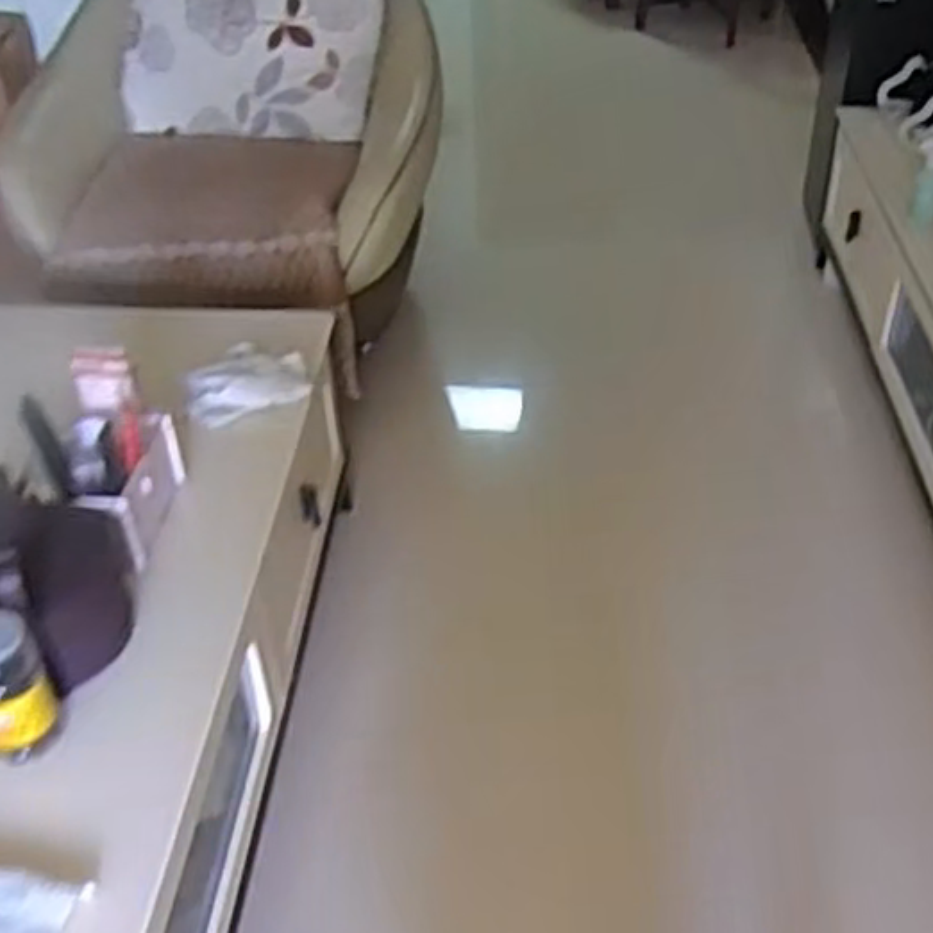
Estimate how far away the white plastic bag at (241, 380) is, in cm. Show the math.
Edge pixels: (186, 399), (306, 360)
Physical size ≈ 19.9 cm
Size in pixels = √((306 - 186)² + (399 - 360)²) = 126 px
Focal length ≈ 1130 px
Depth = focal length · physical size / size in pixels = 1130 · 19.9 / 126 = 178.5 cm
